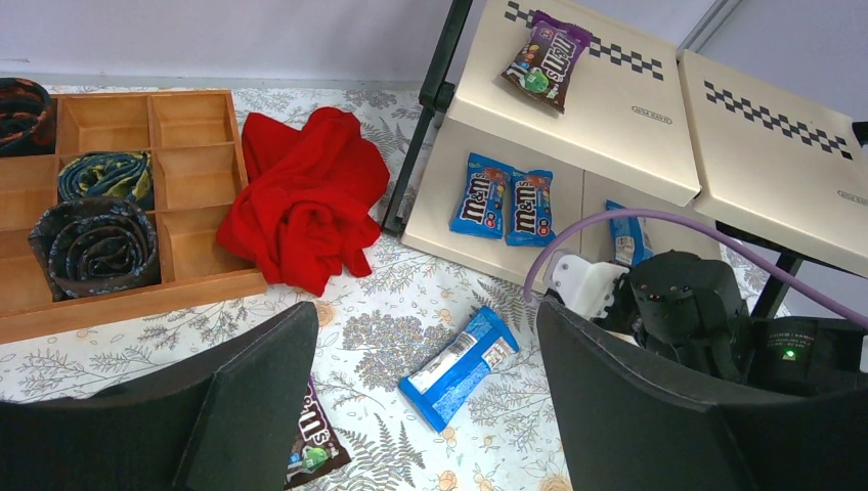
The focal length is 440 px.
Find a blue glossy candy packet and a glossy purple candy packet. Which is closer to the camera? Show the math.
Blue glossy candy packet: at (438, 388), depth ≈ 44.9 cm
Glossy purple candy packet: at (537, 72), depth ≈ 38.3 cm
Compare the depths: 38.3 < 44.9
Closer to the camera: glossy purple candy packet
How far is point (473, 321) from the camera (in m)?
0.496
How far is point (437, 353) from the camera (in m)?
0.487
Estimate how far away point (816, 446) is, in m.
0.046
